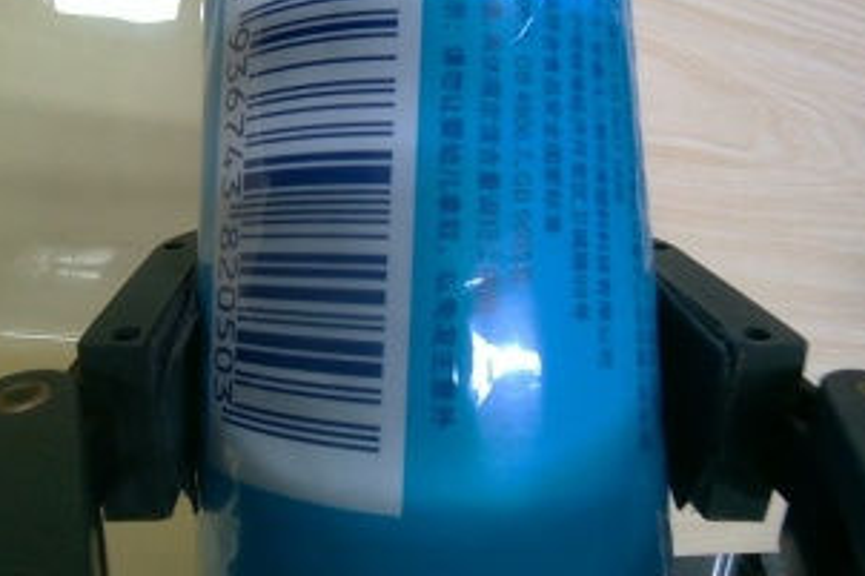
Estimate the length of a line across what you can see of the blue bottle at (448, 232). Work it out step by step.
True size ≈ 5.3 cm
Edge pixels: (201, 232), (645, 232)
Size in pixels = 645 - 201 = 444 px
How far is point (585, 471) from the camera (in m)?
0.065
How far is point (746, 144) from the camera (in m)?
0.313
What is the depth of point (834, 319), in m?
0.355
